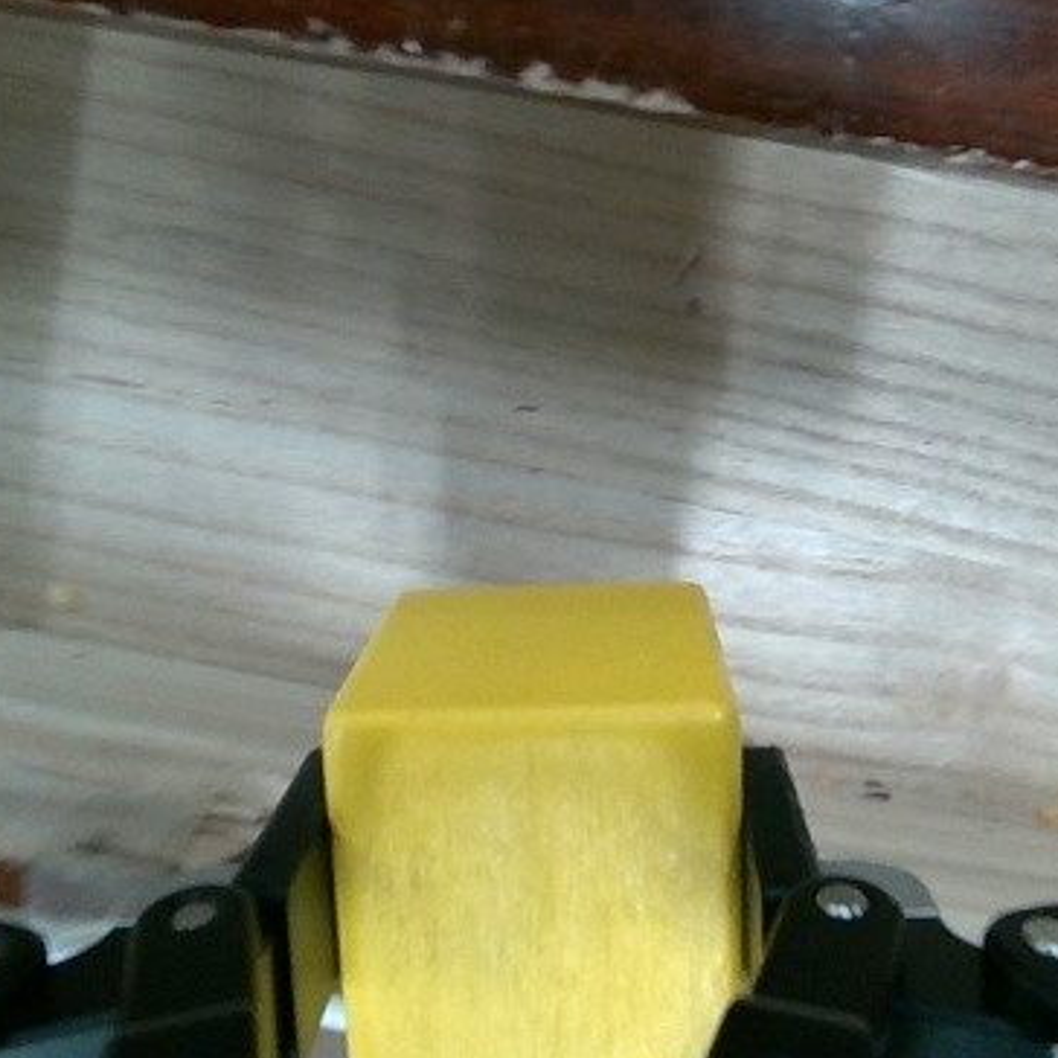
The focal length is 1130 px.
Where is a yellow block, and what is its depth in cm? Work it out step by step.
Pixel: (533, 748)
Edge pixels: (337, 841), (741, 831)
Size in pixels = √((741 - 337)² + (841 - 831)²) = 404 px
Real size ≈ 4.8 cm
Depth = focal length × real size / size in pixels = 1130 × 4.8 / 404 = 13.4 cm
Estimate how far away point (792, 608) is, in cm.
22.5
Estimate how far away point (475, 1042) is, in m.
0.134
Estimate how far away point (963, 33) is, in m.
0.131
